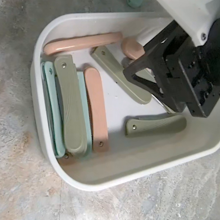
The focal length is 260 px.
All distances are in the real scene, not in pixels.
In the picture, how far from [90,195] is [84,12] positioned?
0.708 ft

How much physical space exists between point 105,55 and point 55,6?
0.085 metres

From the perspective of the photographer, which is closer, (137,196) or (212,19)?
(212,19)

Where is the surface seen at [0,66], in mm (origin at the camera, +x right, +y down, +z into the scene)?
(-122, -45, 275)

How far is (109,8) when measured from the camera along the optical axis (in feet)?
1.172

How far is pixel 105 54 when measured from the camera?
13.15 inches

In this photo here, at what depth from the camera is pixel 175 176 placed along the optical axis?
1.276 ft

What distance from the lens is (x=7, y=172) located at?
272mm

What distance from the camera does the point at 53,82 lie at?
285 mm

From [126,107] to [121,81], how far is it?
3.4 cm

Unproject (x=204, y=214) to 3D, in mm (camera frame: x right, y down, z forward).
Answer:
(129, 136, 410)

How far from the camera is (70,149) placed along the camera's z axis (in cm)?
28.3

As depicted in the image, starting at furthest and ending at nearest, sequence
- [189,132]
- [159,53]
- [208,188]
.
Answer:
[208,188]
[189,132]
[159,53]

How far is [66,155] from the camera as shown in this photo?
0.949ft

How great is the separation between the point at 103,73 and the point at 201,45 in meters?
0.130

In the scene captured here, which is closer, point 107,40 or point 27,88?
point 27,88

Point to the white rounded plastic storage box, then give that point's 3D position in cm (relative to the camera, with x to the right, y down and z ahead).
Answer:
[130,174], at (1.8, 5.9, 27.3)

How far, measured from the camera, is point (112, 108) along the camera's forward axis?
13.54 inches
